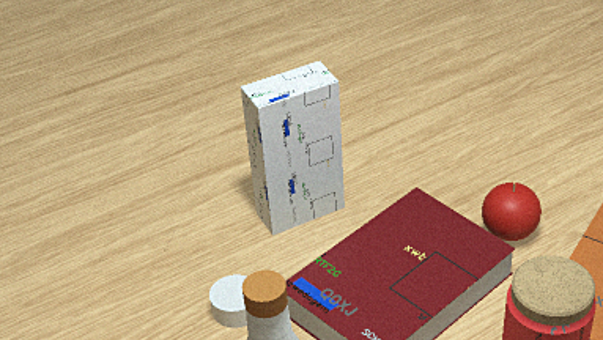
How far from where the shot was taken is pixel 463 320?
1013 mm

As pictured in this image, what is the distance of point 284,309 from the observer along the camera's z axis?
752mm

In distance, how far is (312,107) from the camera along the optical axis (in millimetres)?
1039

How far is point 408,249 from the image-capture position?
3.410 feet

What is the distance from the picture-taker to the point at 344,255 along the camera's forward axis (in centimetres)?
103.8

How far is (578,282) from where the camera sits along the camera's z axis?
0.84 metres

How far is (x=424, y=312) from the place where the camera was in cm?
97.7

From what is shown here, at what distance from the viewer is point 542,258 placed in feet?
2.84
